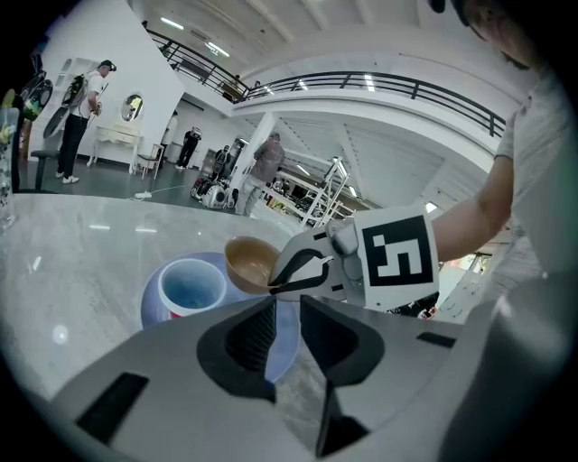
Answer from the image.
camera-to-point at (365, 270) distance = 10.9 cm
cup pixel = (191, 288)
